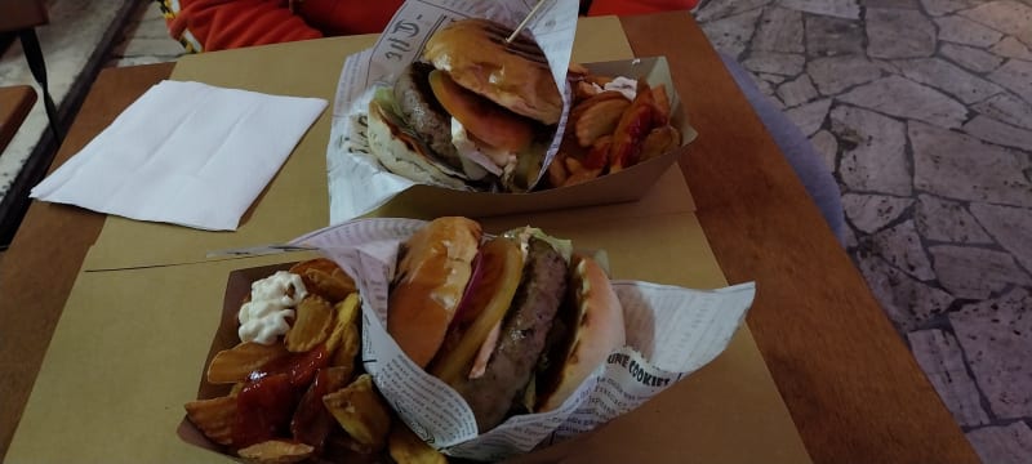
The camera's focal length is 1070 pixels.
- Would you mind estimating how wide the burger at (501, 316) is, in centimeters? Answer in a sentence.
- The real-world width of the burger at (501, 316) is close to 10.9 cm.
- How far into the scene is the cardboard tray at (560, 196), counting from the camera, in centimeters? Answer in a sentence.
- Measured from the camera, the cardboard tray at (560, 196) is 64.8 cm away.
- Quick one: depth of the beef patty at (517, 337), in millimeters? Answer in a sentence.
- Seen from the camera, the beef patty at (517, 337) lies at a depth of 499 mm.
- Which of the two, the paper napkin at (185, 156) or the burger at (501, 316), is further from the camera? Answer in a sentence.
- Comparing how far the paper napkin at (185, 156) and the burger at (501, 316) are from the camera, the farther is the paper napkin.
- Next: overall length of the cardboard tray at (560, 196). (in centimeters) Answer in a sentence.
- At its longest, the cardboard tray at (560, 196) measures roughly 20.3 cm.
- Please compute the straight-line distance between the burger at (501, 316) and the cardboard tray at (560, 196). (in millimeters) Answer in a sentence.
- The vector from the burger at (501, 316) to the cardboard tray at (560, 196) has a length of 158 mm.
